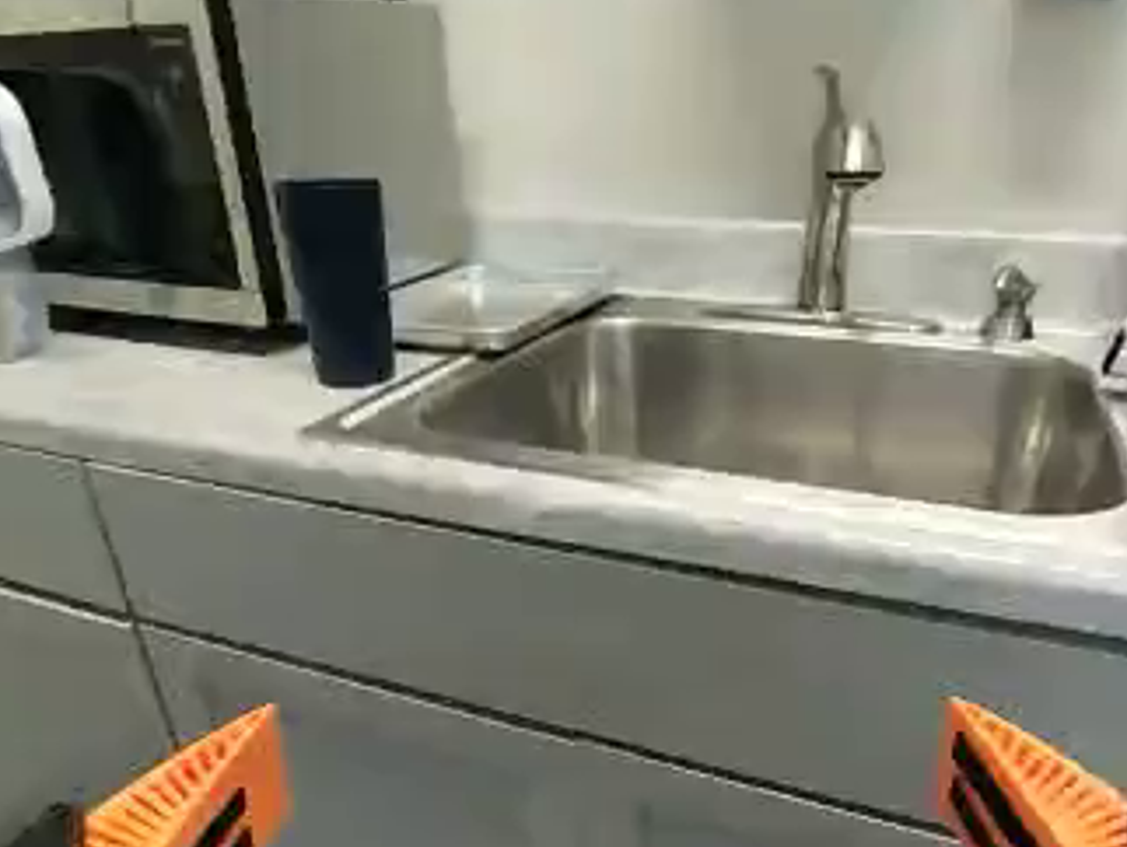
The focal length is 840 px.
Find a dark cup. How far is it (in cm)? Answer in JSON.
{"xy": [330, 218], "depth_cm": 70.4}
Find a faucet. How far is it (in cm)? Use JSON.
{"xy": [1013, 288], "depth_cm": 83.7}
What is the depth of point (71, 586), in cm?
80.4
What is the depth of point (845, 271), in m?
0.907
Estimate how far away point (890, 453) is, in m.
0.920
